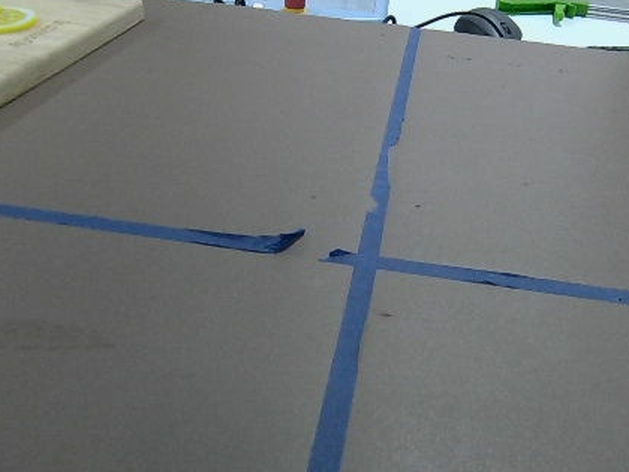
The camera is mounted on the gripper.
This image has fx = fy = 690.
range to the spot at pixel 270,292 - 29.1 cm.
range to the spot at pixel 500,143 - 44.1 cm.
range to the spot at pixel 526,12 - 114.3 cm.
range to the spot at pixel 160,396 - 23.8 cm.
